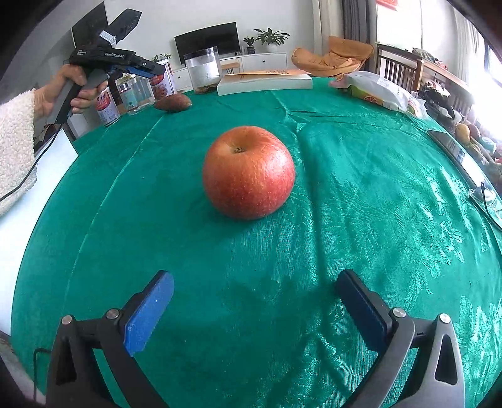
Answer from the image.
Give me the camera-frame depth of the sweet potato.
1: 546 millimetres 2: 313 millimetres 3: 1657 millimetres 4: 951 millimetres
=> 2
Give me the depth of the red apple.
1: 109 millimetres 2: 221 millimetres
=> 1
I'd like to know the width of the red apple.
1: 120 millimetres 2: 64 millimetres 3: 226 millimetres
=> 2
